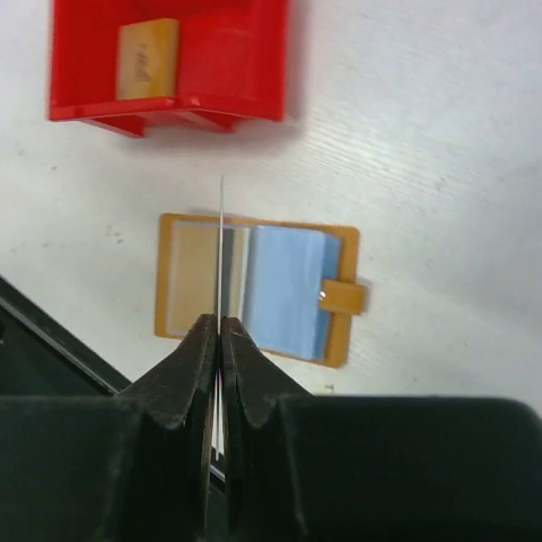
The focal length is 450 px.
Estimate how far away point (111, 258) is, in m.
0.43
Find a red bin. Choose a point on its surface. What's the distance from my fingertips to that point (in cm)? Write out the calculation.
Where the fingertips would meet: pixel (218, 325), depth: about 14.9 cm
Red bin: pixel (233, 40), depth: about 35.4 cm
Forward = object depth - fingertip depth = 35.4 - 14.9 = 20.5 cm
Right of the fingertips: about 0.8 cm
Down from the fingertips: about -20.2 cm
Total distance = sqrt(forward^2 + right^2 + down^2) = sqrt(20.5^2 + 0.8^2 + (-20.2)^2) = 28.8 cm
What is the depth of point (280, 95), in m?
0.31
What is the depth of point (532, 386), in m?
0.28
